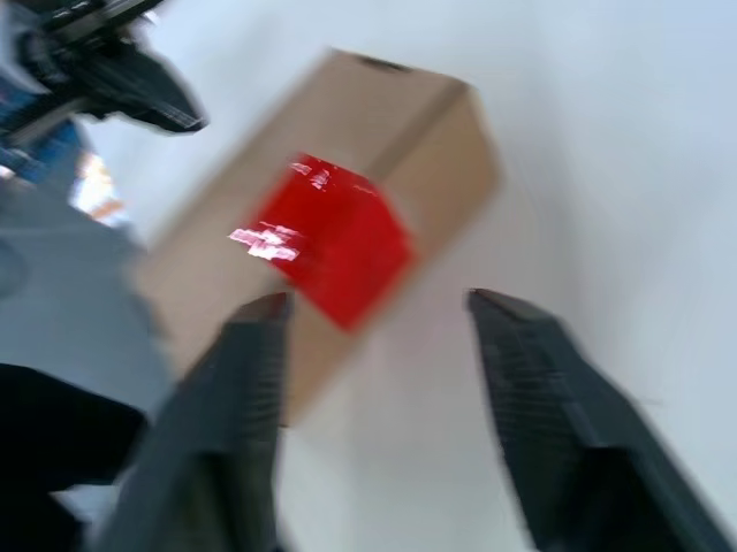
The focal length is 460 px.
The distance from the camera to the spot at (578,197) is 0.179 m.
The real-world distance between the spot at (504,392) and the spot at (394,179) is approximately 0.093 m.
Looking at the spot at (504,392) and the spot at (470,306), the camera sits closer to the spot at (504,392).
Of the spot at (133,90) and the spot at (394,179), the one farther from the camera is the spot at (133,90).
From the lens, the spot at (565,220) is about 0.176 m away.
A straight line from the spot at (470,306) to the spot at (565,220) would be 0.096 m long.
